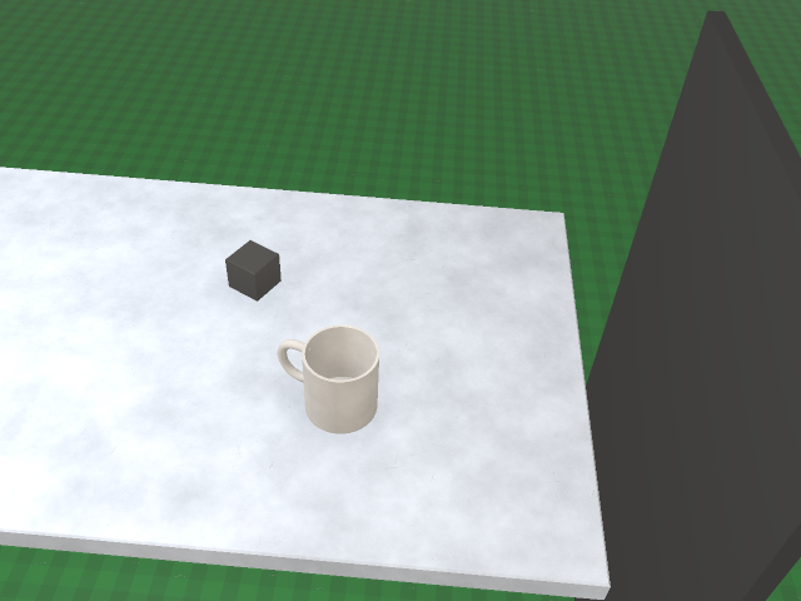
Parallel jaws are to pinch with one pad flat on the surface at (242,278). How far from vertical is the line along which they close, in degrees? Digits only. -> 90
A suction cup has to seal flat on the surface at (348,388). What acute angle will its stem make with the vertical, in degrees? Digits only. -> 90
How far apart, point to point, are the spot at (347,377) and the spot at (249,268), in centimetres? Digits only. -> 18
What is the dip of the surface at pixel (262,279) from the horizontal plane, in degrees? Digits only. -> 90
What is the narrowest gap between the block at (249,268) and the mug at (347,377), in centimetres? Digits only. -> 13
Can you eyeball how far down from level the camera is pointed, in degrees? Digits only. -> 44
